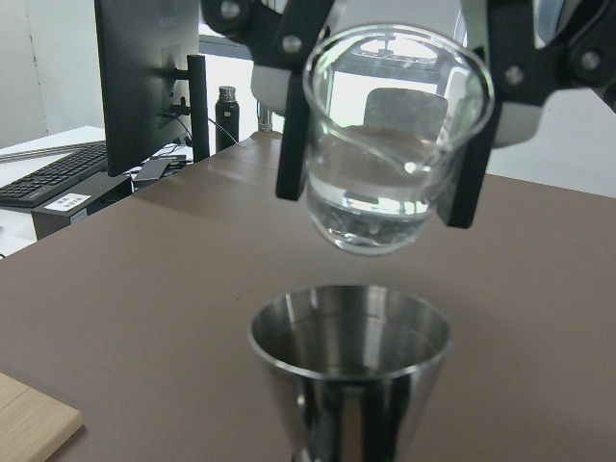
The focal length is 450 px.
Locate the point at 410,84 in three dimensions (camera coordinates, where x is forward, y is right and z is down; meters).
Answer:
(0.137, 0.031, -0.046)

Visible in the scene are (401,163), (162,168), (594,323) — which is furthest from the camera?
(162,168)

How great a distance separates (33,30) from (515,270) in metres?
2.161

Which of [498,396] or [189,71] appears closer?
[498,396]

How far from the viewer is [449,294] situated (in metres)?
0.659

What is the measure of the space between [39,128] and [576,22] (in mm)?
2427

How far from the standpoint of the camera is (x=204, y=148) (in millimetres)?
1101

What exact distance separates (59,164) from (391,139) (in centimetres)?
128.1

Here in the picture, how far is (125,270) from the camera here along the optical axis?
64.3cm

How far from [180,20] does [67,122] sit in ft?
4.769

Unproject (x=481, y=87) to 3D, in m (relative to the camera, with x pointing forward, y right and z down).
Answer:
(0.130, 0.050, -0.043)

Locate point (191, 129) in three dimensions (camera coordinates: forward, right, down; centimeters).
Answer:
(114.5, -30.0, -26.6)

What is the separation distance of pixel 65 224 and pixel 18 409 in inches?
20.62

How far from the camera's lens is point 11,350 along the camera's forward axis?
487 mm

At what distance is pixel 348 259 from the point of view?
2.372ft

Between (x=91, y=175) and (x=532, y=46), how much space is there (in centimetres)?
118.9

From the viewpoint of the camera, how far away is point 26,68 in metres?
1.995

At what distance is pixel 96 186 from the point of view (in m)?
0.986

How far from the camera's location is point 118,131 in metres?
0.846

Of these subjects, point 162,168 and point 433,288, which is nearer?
point 433,288

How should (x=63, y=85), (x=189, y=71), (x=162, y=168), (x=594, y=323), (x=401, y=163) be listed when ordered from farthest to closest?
(x=63, y=85) → (x=162, y=168) → (x=189, y=71) → (x=594, y=323) → (x=401, y=163)

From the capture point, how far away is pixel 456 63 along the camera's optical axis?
0.130 metres

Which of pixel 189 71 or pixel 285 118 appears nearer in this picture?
pixel 285 118
